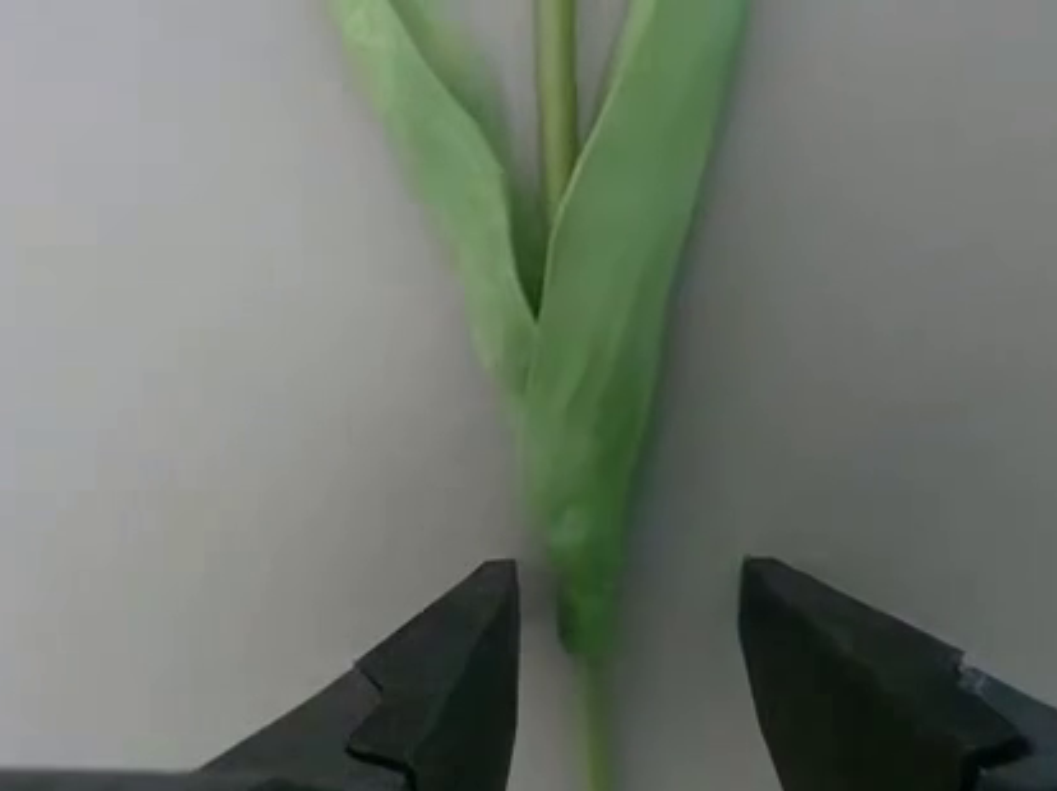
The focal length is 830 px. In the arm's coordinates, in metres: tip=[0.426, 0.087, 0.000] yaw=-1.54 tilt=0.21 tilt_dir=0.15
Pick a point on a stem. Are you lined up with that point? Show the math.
Stem: pixel (591, 549)
Spot straight below the gripper: (629, 611)
Offset right in the image ≈ -0.005 m
Offset up in the image ≈ 0.009 m
Image right, in the arm's axes = (cos(yaw), sin(yaw)) = (cos(-1.54), sin(-1.54)) = (0.031, -1.000)
Image up, in the arm's axes = (-sin(yaw), cos(yaw)) = (1.000, 0.031)
Move = offset right * image right + offset up * image up = -0.005 * (0.031, -1.000) + 0.009 * (1.000, 0.031) = (0.009, 0.005) m
Target = tip + move = (0.426, 0.087) + (0.009, 0.005) = (0.435, 0.092) m
Length of the move = sqrt(0.009^2 + 0.005^2) = 0.010 m
Lined up (within 0.02 m)? 0.010 < 0.02, so yes
